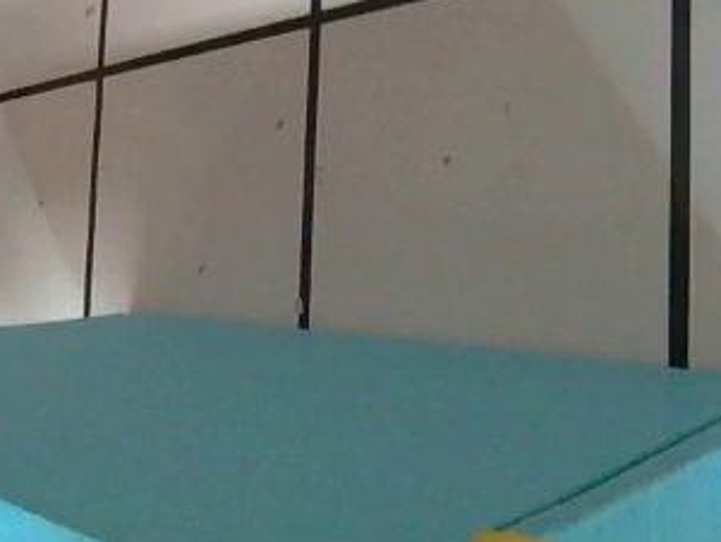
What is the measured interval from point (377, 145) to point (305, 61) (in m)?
0.037

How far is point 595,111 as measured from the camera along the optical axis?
0.681 feet

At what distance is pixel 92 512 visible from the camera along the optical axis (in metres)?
0.103

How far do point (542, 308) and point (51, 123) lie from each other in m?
0.209

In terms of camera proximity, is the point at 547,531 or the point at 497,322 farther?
the point at 497,322

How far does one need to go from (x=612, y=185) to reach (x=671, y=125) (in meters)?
0.017

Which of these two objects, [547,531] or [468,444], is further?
[468,444]

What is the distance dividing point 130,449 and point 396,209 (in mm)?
125

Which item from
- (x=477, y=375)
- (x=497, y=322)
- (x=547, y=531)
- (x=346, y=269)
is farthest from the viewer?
(x=346, y=269)

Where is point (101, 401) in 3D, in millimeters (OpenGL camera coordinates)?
(-45, -22, -161)

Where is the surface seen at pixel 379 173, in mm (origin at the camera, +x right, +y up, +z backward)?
(4, 25, -243)

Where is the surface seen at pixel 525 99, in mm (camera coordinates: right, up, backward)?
(37, 39, -219)

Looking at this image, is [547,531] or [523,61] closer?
[547,531]

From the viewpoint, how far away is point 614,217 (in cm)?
20.3

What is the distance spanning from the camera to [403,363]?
0.201 meters

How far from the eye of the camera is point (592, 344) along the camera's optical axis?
205mm

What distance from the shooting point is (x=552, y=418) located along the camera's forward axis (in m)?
0.152

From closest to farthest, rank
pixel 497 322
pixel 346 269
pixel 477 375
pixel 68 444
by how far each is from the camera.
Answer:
pixel 68 444, pixel 477 375, pixel 497 322, pixel 346 269

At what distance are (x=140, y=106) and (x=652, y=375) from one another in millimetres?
192

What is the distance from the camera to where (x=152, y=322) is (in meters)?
0.268

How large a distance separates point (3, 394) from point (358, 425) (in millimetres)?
67

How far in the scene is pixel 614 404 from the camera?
0.533 ft

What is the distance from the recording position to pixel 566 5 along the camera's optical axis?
8.40 inches
